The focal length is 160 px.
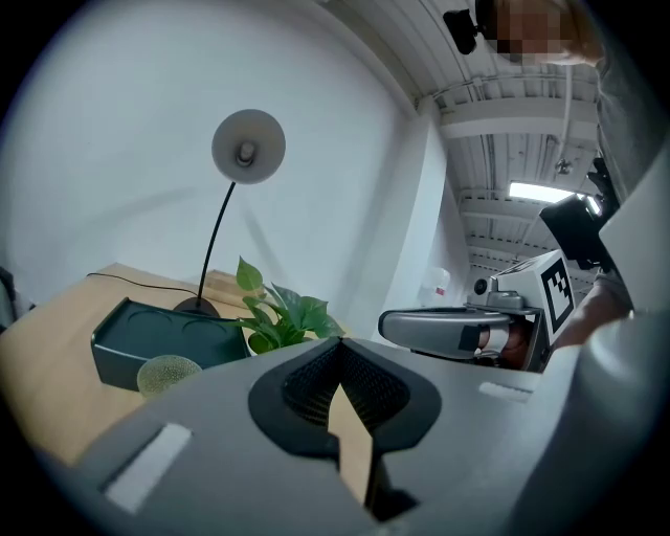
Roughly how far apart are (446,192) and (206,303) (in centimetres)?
280.6

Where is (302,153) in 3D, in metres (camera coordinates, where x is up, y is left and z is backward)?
(0.550, 0.171, -0.668)

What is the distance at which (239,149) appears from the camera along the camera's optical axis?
0.860 ft

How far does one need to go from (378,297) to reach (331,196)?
0.689 meters

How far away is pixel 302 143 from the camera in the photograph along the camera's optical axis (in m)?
0.654

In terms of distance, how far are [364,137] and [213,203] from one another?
0.977 meters

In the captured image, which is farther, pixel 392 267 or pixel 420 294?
pixel 420 294

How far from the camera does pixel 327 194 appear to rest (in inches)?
32.00

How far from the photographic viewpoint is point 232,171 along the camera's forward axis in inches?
10.63

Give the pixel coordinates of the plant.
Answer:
(281, 316)

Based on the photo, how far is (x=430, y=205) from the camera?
1140mm

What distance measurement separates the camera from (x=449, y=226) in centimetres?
232.2

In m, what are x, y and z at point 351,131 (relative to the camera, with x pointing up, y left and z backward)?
(0.829, -0.088, -0.799)

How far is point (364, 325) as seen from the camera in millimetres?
1017

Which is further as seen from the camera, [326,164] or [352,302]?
[352,302]

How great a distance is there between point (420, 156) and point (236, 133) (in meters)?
1.274

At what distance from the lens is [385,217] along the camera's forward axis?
1.096m
